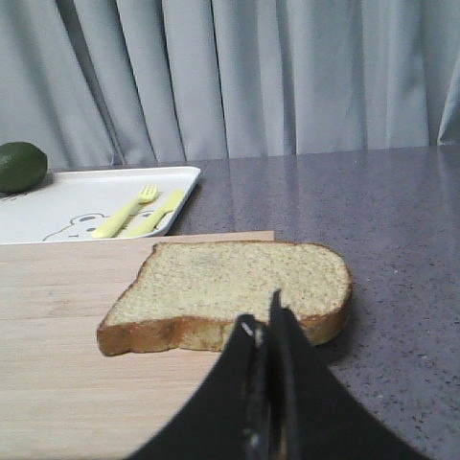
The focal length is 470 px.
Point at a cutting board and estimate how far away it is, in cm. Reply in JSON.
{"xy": [37, 393], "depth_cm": 24.0}
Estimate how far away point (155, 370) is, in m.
0.251
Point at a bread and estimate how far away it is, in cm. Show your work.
Pixel: (191, 289)
Endpoints: (117, 300), (350, 289)
Apparent span = sqrt((350 - 117)**2 + (300 - 289)**2) = 233 px
Actual span ~ 14.1 cm
Depth = focal length * actual span / apparent span = 470 * 14.1 / 233 = 28.4 cm
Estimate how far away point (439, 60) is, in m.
0.722
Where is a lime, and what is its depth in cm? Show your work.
Pixel: (16, 165)
Endpoints: (15, 142), (15, 192)
Apparent span = 192 - 142 = 50 px
Actual span ~ 6.7 cm
Depth = focal length * actual span / apparent span = 470 * 6.7 / 50 = 63.0 cm
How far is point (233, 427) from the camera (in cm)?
6.8
